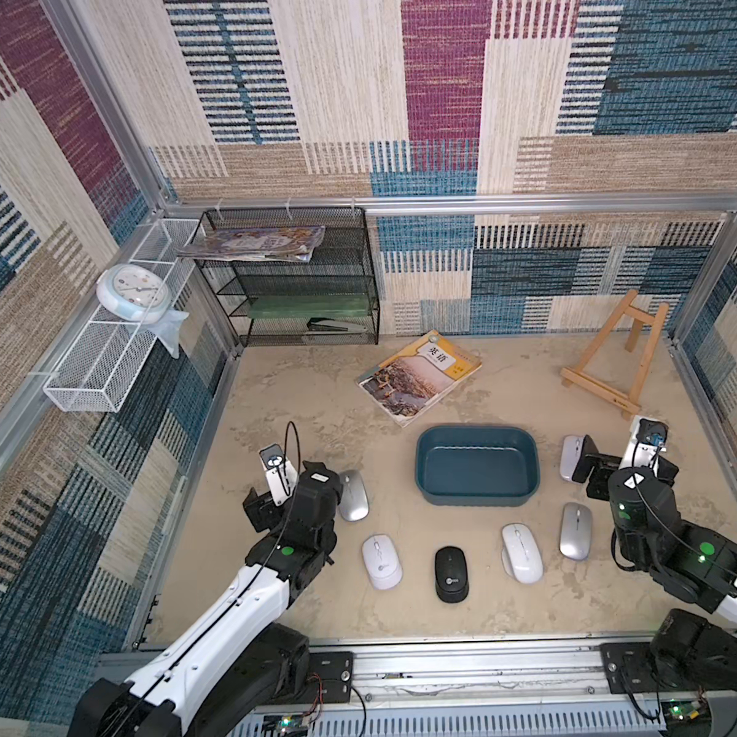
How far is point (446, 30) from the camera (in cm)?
72.8
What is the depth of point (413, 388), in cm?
110.7
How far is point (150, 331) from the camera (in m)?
0.77
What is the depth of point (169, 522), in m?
0.96
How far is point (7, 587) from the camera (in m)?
0.61
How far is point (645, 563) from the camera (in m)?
0.58
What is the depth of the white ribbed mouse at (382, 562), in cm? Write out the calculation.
Opposite edges: (374, 534), (391, 589)
Physical span ≈ 10.0 cm
Apparent span = √((391 - 374)² + (589 - 534)²) = 58 px
Focal length ≈ 470 px
Depth = focal length · physical span / apparent span = 470 · 10.0 / 58 = 81.0 cm
